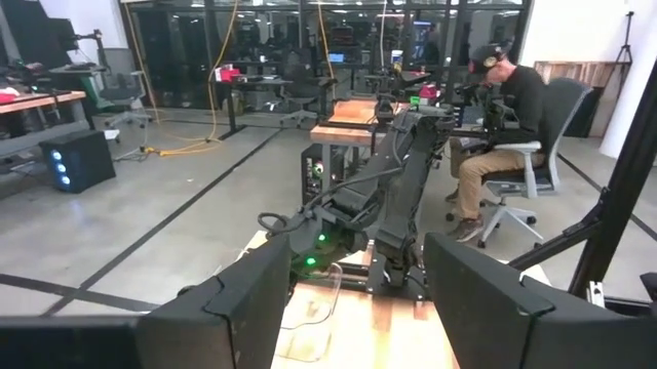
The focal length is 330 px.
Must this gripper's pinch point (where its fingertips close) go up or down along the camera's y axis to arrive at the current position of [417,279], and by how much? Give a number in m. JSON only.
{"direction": "down", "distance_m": 0.189}

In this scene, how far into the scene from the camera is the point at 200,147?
4623mm

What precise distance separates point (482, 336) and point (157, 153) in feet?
16.068

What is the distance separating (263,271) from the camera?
0.076m

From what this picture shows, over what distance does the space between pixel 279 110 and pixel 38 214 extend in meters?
3.807

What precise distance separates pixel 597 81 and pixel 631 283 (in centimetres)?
328.5

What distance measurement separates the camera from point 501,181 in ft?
6.516

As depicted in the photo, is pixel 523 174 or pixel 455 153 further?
pixel 455 153

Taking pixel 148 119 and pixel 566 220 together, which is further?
pixel 148 119

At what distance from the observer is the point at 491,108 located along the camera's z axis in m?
1.865

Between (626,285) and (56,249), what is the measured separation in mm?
3841

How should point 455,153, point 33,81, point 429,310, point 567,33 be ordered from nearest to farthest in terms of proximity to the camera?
1. point 429,310
2. point 455,153
3. point 33,81
4. point 567,33

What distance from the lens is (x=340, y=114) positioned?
2.335 m

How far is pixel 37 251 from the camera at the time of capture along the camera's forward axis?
235.7 centimetres

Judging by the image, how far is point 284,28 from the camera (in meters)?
4.631

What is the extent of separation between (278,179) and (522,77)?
8.038 feet

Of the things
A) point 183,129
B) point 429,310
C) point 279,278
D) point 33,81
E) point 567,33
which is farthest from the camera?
point 183,129

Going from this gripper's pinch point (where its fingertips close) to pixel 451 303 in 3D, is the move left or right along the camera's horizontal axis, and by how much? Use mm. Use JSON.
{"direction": "right", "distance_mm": 21}

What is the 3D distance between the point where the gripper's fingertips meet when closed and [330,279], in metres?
0.715

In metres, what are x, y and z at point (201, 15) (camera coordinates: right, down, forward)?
(-1.906, -2.548, 4.875)

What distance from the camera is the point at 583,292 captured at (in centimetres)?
65.1

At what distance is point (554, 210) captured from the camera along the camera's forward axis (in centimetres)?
289.8

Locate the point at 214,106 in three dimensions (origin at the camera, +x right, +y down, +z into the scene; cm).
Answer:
(-197.1, -138.6, 560.6)

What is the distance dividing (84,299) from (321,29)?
3973 mm

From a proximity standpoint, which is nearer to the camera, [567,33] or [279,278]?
[279,278]

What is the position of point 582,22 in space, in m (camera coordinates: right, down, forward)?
(3.086, -2.037, 4.028)

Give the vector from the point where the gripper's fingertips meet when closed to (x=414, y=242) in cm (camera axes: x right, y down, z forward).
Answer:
(16.7, 9.6, 59.4)
